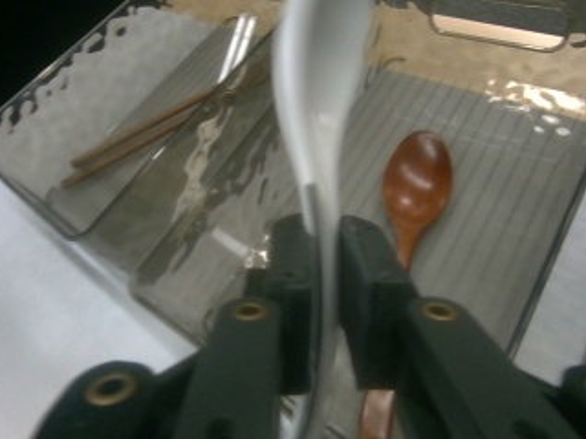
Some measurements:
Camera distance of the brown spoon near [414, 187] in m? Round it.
0.24 m
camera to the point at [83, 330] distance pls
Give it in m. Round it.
0.27 m
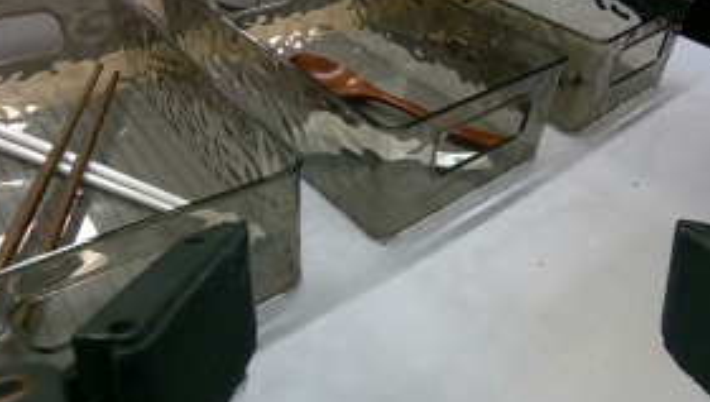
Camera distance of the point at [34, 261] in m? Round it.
0.19 m
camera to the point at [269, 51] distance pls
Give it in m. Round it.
0.32 m
